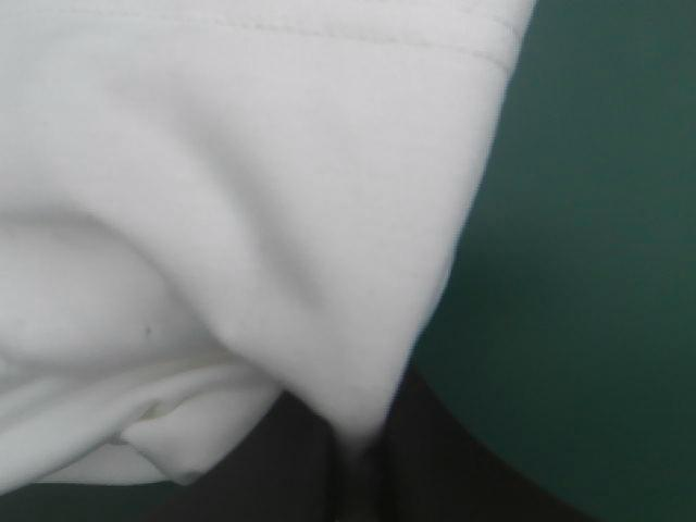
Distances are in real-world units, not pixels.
* **est. distance the point at (546,449) to the point at (517,280):** 5.7cm
* **the point at (546,449) distance from viewpoint:** 17.4cm
* **the point at (604,340) distance to camera:** 16.7cm
* **real distance the point at (578,231) to the point at (679,125):** 4.0cm
